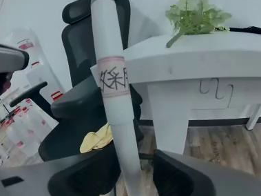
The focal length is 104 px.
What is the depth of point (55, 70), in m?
0.910
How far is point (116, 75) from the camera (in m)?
0.073
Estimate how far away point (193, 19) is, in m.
0.197
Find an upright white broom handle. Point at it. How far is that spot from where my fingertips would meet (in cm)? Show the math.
Where the fingertips would meet: pixel (126, 150), depth ≈ 10.7 cm
Upright white broom handle: pixel (116, 99), depth ≈ 7.5 cm
Ahead = object depth - fingertip depth = 7.5 - 10.7 = -3.2 cm
Right of the fingertips ≈ -0.5 cm
Down from the fingertips ≈ -5.4 cm
Distance = √(ahead² + right² + down²) = √((-3.2)² + (-0.5)² + (-5.4)²) = 6.3 cm
